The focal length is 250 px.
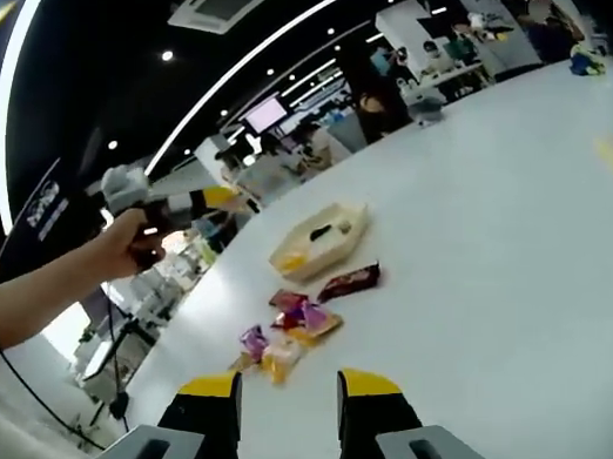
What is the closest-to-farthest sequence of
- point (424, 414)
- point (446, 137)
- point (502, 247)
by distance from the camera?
point (424, 414) → point (502, 247) → point (446, 137)

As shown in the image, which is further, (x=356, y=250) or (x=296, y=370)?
(x=356, y=250)

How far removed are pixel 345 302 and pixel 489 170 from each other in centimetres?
30.9

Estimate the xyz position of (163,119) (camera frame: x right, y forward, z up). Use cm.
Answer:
(-250.3, 364.6, 208.1)

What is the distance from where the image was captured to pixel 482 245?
8.62 inches

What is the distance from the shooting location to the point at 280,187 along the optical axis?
2072mm

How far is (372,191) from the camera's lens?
54.6cm

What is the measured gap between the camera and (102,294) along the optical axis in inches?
26.70

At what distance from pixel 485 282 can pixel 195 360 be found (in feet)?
1.547

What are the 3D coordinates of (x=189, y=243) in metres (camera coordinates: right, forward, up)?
(-2.107, 4.152, -0.221)

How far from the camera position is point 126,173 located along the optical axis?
282mm

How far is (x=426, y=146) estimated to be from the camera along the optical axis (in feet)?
1.904

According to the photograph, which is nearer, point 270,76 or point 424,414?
point 424,414

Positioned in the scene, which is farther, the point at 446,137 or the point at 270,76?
the point at 270,76

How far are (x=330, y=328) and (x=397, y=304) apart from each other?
82 mm

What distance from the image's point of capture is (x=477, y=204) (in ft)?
0.902

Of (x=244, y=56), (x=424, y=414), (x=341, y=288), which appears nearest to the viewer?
(x=424, y=414)

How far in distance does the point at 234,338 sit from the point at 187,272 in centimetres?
422.6

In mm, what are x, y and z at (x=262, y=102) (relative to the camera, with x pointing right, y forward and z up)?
(-508, 2739, 1569)

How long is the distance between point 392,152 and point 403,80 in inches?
103.62

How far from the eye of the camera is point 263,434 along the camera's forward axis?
0.178 metres

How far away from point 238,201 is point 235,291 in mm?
286

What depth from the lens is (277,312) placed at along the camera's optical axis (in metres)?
0.367
